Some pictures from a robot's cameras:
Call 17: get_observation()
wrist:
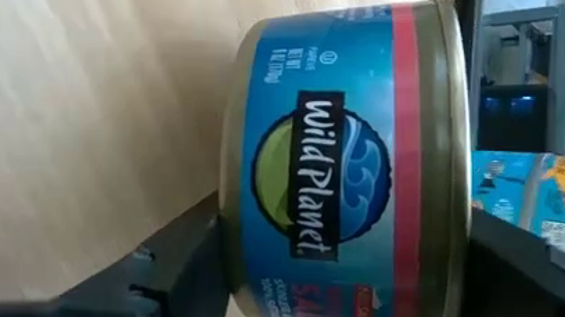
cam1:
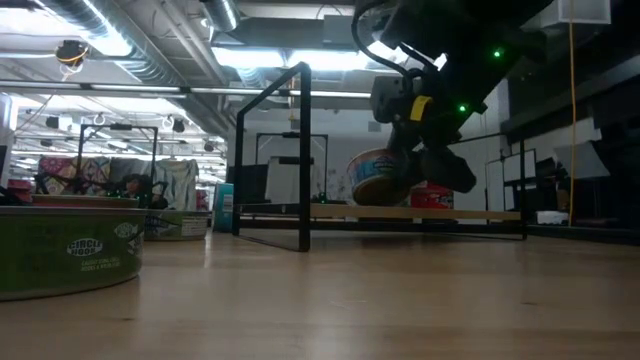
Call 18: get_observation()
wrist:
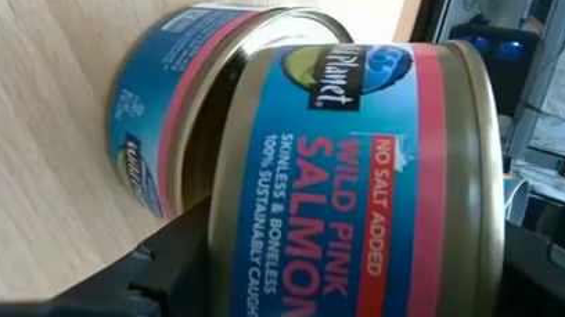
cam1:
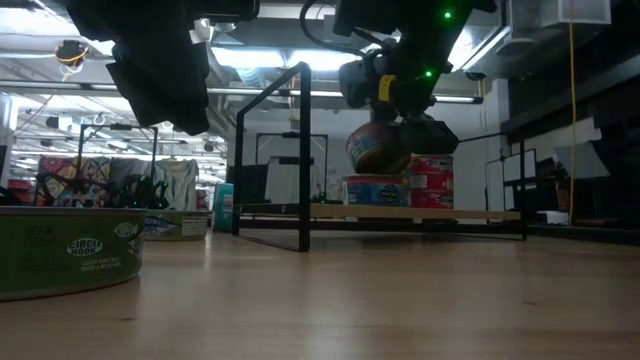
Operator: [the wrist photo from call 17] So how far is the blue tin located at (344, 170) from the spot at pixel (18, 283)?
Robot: 0.077 m
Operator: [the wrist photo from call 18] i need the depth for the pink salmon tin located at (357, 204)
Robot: It's about 0.077 m away.
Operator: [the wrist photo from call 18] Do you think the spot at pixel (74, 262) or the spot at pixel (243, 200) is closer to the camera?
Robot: The nearer one is the spot at pixel (243, 200).
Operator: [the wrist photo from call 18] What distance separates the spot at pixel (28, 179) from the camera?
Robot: Around 0.130 m.
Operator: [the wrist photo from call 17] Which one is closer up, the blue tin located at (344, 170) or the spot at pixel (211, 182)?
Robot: The blue tin located at (344, 170) sits closer.
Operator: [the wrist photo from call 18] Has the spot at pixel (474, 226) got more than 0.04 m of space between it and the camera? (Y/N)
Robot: Y
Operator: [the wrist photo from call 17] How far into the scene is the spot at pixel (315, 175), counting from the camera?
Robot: 0.081 m.
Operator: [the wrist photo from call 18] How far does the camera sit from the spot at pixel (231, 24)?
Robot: It's roughly 0.129 m from the lens.
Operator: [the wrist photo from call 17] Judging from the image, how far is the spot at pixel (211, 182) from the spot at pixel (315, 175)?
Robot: I'd say 0.065 m.
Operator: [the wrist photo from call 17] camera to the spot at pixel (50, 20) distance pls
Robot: Looks like 0.100 m.
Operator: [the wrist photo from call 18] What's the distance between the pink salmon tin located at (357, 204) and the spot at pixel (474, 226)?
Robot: Straight line: 0.019 m.
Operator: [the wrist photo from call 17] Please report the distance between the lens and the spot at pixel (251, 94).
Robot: 0.087 m from the camera.
